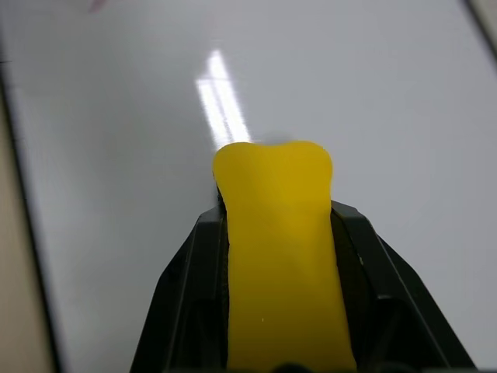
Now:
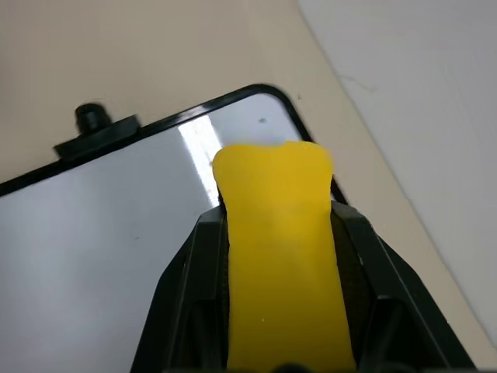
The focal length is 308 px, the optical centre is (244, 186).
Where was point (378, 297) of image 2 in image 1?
on the gripper
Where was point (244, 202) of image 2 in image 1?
moved
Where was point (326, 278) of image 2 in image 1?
moved
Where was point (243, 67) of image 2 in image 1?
out of view
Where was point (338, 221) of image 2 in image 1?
on the gripper
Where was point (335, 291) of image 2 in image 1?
moved
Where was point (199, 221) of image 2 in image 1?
on the gripper
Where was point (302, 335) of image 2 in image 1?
moved
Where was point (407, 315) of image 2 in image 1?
on the gripper
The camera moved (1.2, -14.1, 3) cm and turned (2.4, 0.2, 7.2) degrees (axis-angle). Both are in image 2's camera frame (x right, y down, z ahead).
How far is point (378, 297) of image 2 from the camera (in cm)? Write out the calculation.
In image 1: it moves with the camera, so can't triangulate
Depth by eye ~ 6.1 cm
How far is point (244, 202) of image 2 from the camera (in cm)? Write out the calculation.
In image 1: it moved, so can't triangulate
Depth by eye ~ 8.8 cm
